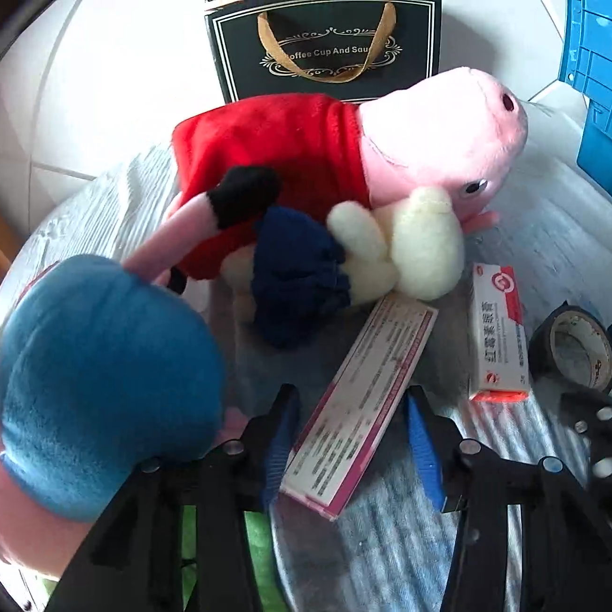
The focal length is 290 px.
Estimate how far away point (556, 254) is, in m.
0.162
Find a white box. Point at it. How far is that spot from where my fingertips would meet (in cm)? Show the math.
Where the fingertips would meet: pixel (347, 392), depth ~ 13.1 cm
White box: pixel (340, 438), depth ~ 10.0 cm
Ahead = object depth - fingertip depth = 10.0 - 13.1 = -3.1 cm
Right of the fingertips ~ -0.3 cm
Down from the fingertips ~ 1.0 cm
Distance = sqrt(ahead**2 + right**2 + down**2) = sqrt((-3.1)**2 + (-0.3)**2 + 1.0**2) = 3.3 cm
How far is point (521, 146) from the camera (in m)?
0.083
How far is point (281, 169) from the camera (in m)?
0.102
